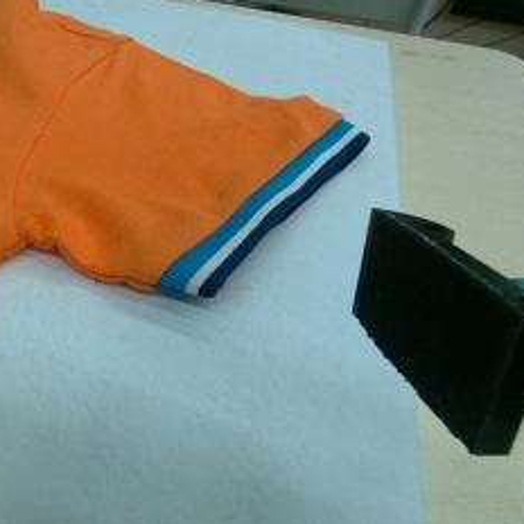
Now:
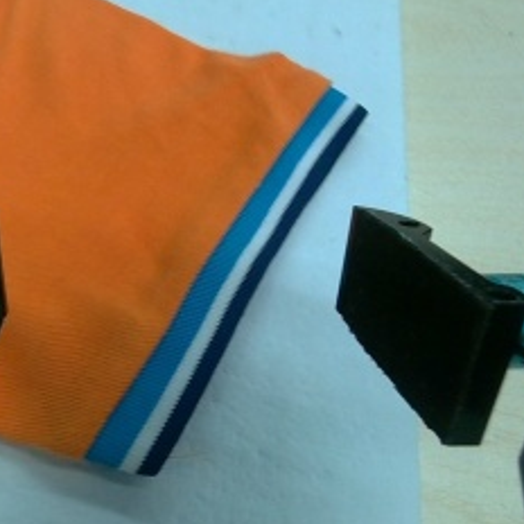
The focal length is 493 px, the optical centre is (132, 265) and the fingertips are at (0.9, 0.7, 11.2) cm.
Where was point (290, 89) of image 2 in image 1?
[314, 115]
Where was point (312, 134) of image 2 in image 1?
[330, 142]
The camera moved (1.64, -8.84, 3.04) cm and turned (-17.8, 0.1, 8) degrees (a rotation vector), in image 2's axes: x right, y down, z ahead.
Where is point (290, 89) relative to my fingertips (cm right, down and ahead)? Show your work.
In image 1: (314, 115)
Lens distortion: small
With the camera's turn undone = (314, 115) rotated by (17.8, -0.1, -8) degrees = (306, -106)
Parallax in y = -106 − 89 = -195 px
Pixels from centre = -106 − 265 = -371 px
Depth = (focal length × move down − pixels from centre × move ahead) ÷ parallax = (493 × (-8.84) − (-371) × 3.04) ÷ (-195) = (-4358.12 − (-1127.84)) ÷ (-195) = -3230.28 ÷ (-195) = 16.6 cm
Right of the camera = (x − centre x) × depth ÷ focal length = (290 − 132) × 16.6 ÷ 493 = 5.3 cm
Down from the camera = (y − centre y) × depth ÷ focal length = (89 − 265) × 16.6 ÷ 493 = -5.9 cm
From the fingertips = (right, down, depth) − fingertips = (5.3, -5.9, 16.6) − (0.9, 0.7, 11.2) = (4.4, -6.6, 5.4) cm
Is that point where the fingertips would close? no
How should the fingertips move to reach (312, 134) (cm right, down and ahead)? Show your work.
In image 1: (330, 142)
Lens distortion: small
With the camera's turn undone = (330, 142) rotated by (17.8, -0.1, -8) degrees = (325, -73)
Parallax in y = -73 − 134 = -207 px
Pixels from centre = -73 − 265 = -338 px
Depth = (focal length × move down − pixels from centre × move ahead) ÷ parallax = (493 × (-8.84) − (-338) × 3.04) ÷ (-207) = (-4358.12 − (-1027.52)) ÷ (-207) = -3330.6 ÷ (-207) = 16.1 cm
Right of the camera = (x − centre x) × depth ÷ focal length = (312 − 132) × 16.1 ÷ 493 = 5.9 cm
Down from the camera = (y − centre y) × depth ÷ focal length = (134 − 265) × 16.1 ÷ 493 = -4.3 cm
From the fingertips = (right, down, depth) − fingertips = (5.9, -4.3, 16.1) − (0.9, 0.7, 11.2) = (5.0, -5.0, 4.9) cm
Is that point where the fingertips would close? no
